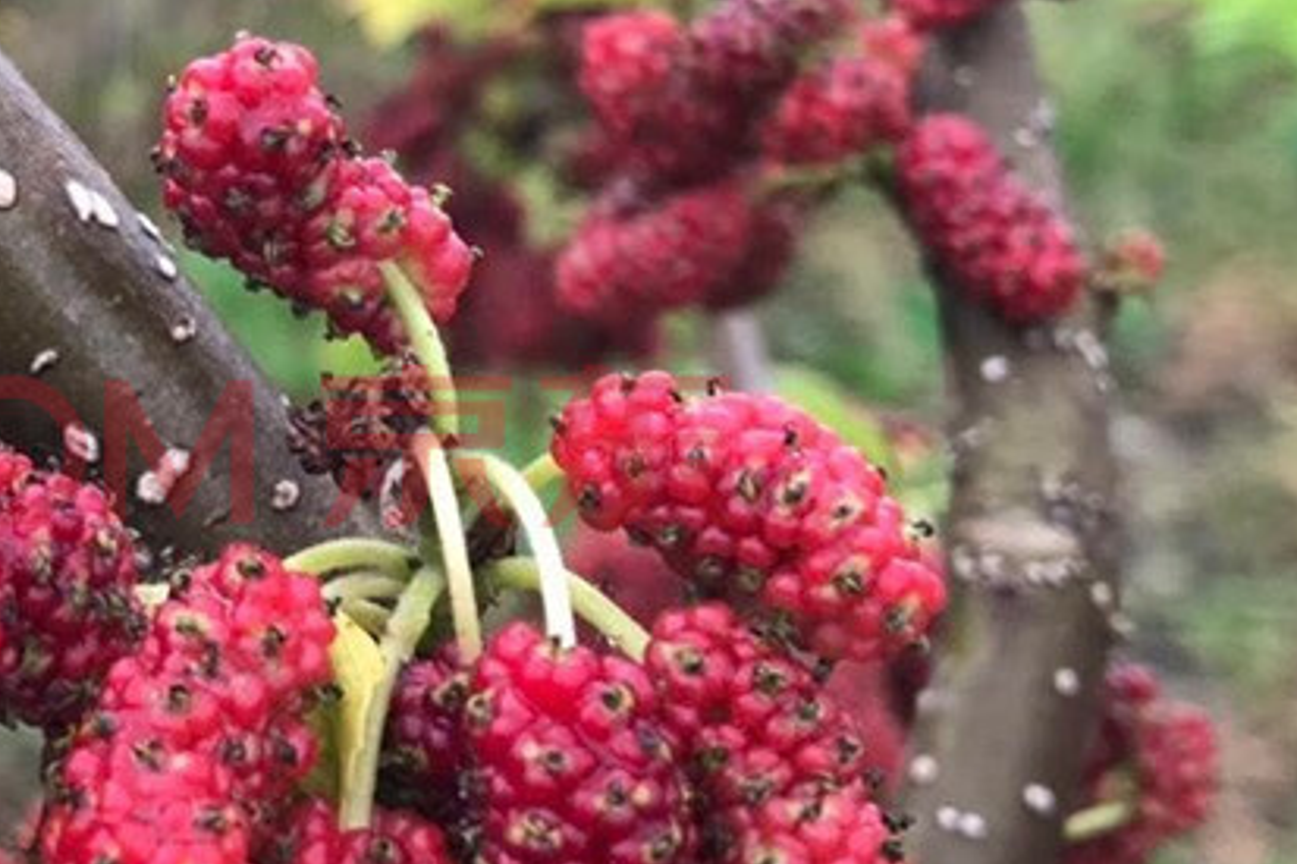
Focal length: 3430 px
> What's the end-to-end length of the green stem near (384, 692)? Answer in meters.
0.016 m
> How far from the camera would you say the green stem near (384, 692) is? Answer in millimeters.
204 mm
